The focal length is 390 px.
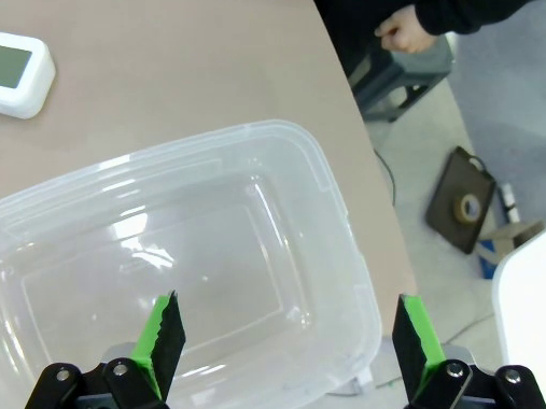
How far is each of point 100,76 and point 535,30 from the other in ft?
8.59

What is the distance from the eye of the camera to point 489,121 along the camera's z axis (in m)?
1.66

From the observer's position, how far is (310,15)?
0.42 metres

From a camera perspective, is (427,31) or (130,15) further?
(427,31)

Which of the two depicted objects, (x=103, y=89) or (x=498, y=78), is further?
(x=498, y=78)

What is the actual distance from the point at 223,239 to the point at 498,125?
1.79m

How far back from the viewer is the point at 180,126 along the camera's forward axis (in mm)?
367

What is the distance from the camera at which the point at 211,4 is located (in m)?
0.39

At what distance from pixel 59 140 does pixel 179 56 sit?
14.8cm

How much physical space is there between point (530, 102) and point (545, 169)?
37.7 cm

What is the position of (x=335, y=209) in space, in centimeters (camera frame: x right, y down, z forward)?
(4.6, 0.4, 28.8)

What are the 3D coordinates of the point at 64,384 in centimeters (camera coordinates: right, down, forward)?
(-5.3, 4.6, 8.2)

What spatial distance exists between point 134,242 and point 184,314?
0.266ft

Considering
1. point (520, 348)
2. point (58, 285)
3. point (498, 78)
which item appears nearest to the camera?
point (58, 285)

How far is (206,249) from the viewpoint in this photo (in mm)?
359

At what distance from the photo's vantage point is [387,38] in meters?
0.59

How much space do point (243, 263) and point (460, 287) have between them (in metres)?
1.40

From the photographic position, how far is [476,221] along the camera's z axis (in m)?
1.49

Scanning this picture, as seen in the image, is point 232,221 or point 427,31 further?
point 427,31

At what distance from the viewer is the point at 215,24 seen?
15.33 inches

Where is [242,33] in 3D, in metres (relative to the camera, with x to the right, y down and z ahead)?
(-0.032, -0.185, 0.396)

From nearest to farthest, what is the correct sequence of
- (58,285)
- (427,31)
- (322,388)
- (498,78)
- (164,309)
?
(164,309), (322,388), (58,285), (427,31), (498,78)

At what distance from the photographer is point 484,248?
1.47 meters
